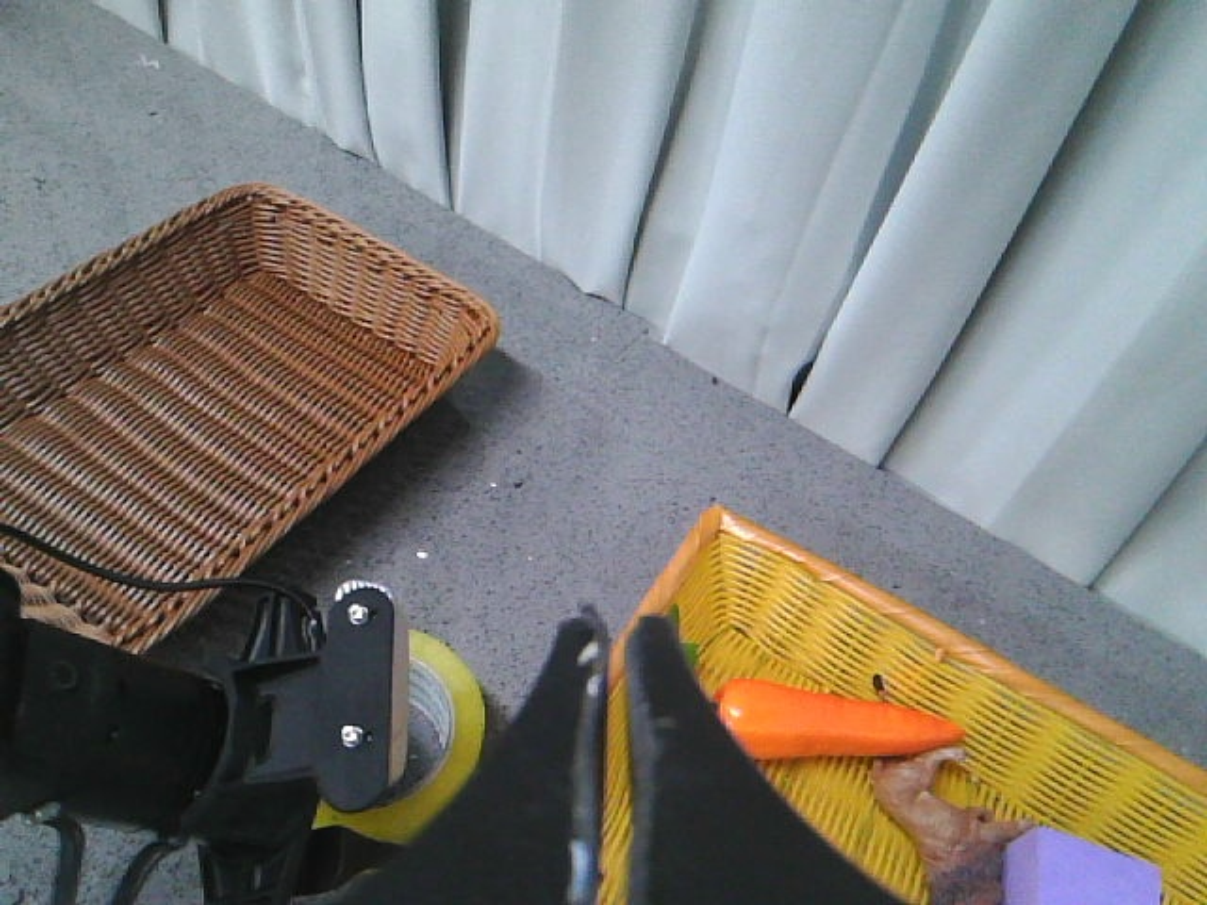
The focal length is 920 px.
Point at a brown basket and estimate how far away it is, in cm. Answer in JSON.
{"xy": [198, 381], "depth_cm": 61.3}
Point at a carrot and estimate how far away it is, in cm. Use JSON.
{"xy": [777, 721], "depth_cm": 48.8}
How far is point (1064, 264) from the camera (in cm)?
54.3
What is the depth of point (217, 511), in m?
0.549
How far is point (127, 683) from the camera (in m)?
0.296
